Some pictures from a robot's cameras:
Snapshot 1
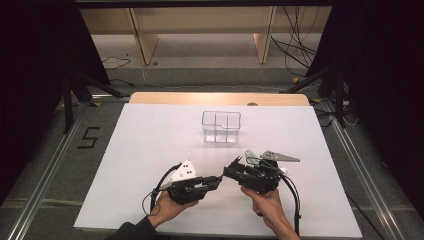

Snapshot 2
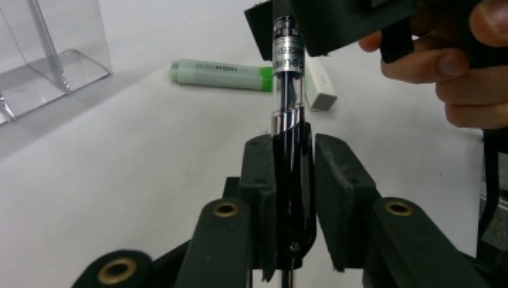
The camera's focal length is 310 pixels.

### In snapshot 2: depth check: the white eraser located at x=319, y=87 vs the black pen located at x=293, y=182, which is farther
white eraser

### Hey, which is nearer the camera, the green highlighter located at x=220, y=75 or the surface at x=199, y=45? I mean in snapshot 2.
green highlighter located at x=220, y=75

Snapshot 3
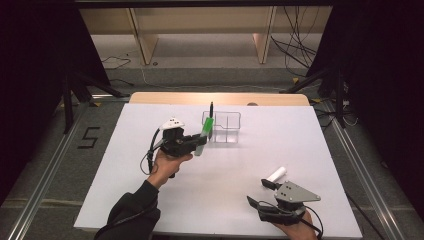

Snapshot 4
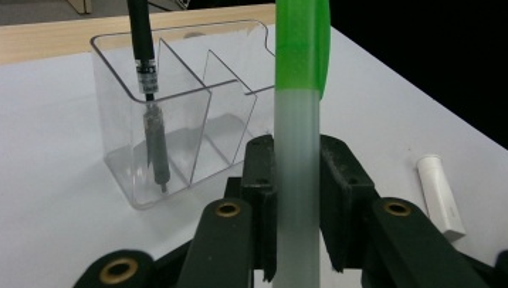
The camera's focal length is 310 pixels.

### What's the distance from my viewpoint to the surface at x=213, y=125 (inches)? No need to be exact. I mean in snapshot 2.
10

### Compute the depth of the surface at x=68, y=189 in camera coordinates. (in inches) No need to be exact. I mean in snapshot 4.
9

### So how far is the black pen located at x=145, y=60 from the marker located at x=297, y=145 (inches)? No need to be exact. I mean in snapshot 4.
5

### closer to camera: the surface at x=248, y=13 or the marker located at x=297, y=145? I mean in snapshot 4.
marker located at x=297, y=145

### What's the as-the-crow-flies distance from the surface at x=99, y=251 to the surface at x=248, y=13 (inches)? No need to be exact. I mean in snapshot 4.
19

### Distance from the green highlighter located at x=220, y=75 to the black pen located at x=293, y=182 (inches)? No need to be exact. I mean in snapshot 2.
8

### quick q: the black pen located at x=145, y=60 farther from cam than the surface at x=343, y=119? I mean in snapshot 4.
No.

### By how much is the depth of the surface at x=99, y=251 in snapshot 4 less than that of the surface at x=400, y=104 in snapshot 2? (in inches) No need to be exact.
4

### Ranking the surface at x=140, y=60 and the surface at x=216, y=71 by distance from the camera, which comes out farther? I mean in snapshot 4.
surface at x=216, y=71

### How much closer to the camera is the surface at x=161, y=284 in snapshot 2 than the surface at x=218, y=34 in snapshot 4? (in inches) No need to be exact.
7

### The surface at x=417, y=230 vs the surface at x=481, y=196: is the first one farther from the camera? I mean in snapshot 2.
No.

